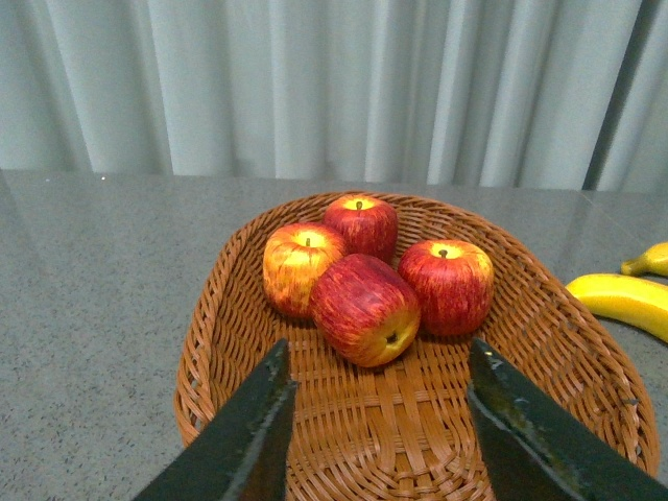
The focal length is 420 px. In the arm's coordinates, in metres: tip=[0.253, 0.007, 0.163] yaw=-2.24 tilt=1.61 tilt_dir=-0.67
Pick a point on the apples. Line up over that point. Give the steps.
Apples: pixel (366, 307)
Where the gripper would land: below the picture
Gap right in the picture ≈ 0.013 m
Gap up in the picture ≈ 0.132 m
Picture right, in the arm's axes = (cos(yaw), sin(yaw)) = (cos(-2.24), sin(-2.24)) = (-0.620, -0.784)
Picture up, in the arm's axes = (-sin(yaw), cos(yaw)) = (0.784, -0.620)
Move = gap right × picture right + gap up × picture up = 0.013 × (-0.620, -0.784) + 0.132 × (0.784, -0.620) = (0.095, -0.092) m
Target = tip + move = (0.253, 0.007) + (0.095, -0.092) = (0.348, -0.085) m
Distance to move = √(0.095² + (-0.092)²) = 0.132 m
Lined up before the move (within 0.02 m)? 0.132 ≥ 0.02, so no
